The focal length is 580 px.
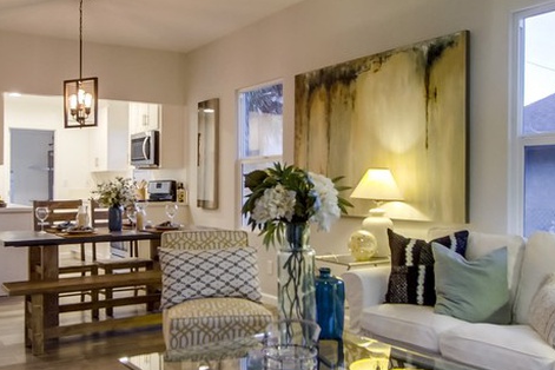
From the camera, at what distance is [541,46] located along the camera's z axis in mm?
3565

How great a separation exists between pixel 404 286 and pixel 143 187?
16.2ft

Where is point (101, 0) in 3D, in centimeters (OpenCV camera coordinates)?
(-155, -161, 502)

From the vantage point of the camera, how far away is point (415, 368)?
2371mm

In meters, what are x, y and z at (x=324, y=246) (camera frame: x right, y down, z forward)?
(0.38, 0.53, 4.96)

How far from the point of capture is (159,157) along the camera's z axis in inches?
274

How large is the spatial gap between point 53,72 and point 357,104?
137 inches

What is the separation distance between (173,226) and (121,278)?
0.76 m

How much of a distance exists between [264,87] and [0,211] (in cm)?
304

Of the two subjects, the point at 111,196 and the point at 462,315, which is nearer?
the point at 462,315

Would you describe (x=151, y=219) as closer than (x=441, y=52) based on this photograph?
No

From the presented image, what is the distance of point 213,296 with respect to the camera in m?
3.47

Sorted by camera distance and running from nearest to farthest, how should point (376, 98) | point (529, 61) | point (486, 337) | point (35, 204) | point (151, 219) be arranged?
point (486, 337) < point (529, 61) < point (376, 98) < point (35, 204) < point (151, 219)

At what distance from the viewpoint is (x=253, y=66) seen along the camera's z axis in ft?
19.2

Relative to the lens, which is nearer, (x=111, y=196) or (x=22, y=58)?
(x=111, y=196)

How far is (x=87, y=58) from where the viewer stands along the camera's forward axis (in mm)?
6403

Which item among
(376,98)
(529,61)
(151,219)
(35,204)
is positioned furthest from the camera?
(151,219)

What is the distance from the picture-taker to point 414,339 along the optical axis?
120 inches

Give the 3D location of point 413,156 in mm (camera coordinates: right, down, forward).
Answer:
(928, -198, 4126)

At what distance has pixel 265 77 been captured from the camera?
18.7ft

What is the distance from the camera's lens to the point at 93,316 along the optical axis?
4.64 meters

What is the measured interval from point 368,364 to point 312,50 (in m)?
3.31

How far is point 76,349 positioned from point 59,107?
237 inches
